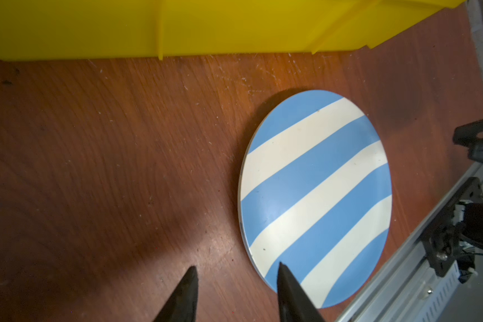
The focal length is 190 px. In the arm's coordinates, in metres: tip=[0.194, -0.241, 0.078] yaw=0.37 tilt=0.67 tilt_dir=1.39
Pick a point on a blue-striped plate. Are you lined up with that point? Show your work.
Blue-striped plate: at (314, 194)
Where the gripper would land if lowered straight down: (205, 240)
Gap right in the image ≈ 0.114 m
Gap up in the image ≈ 0.033 m
Image right, in the arm's axes = (cos(yaw), sin(yaw)) = (cos(0.37), sin(0.37)) = (0.932, 0.362)
Image up, in the arm's axes = (-sin(yaw), cos(yaw)) = (-0.362, 0.932)
Move = gap right × image right + gap up × image up = 0.114 × (0.932, 0.362) + 0.033 × (-0.362, 0.932) = (0.094, 0.072) m
New position = tip + move = (0.194, -0.241) + (0.094, 0.072) = (0.288, -0.169) m
Distance to move = √(0.094² + 0.072²) = 0.118 m
Lined up (within 0.02 m)? 0.118 ≥ 0.02, so no
